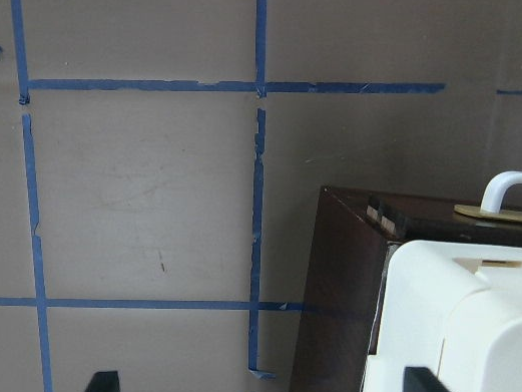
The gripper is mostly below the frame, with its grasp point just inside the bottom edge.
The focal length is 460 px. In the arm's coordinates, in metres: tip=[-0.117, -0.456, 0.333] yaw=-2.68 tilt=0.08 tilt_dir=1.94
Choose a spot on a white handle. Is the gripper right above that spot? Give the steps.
White handle: at (503, 180)
Where the gripper would land: (238, 208)
Gap right in the picture ≈ 0.193 m
Gap up in the picture ≈ 0.042 m
Picture right, in the arm's axes = (cos(yaw), sin(yaw)) = (cos(-2.68), sin(-2.68)) = (-0.895, -0.445)
Picture up, in the arm's axes = (-sin(yaw), cos(yaw)) = (0.445, -0.895)
Move = gap right × picture right + gap up × picture up = 0.193 × (-0.895, -0.445) + 0.042 × (0.445, -0.895) = (-0.154, -0.123) m
Goal = tip + move = (-0.117, -0.456) + (-0.154, -0.123) = (-0.271, -0.579) m
Distance to move = √((-0.154)² + (-0.123)²) = 0.197 m
Lined up (within 0.02 m)? 0.197 ≥ 0.02, so no
